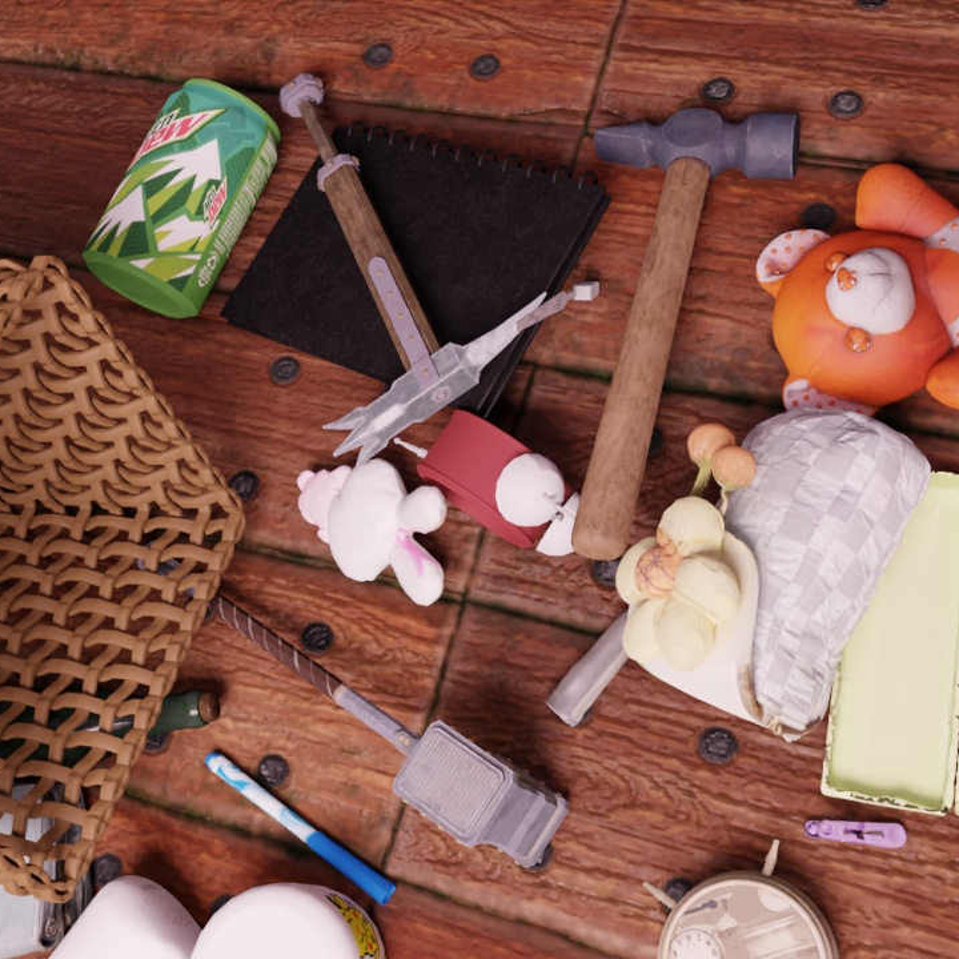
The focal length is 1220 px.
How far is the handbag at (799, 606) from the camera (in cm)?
63.7
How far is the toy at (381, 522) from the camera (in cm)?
73.9
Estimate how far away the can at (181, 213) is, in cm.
83.0
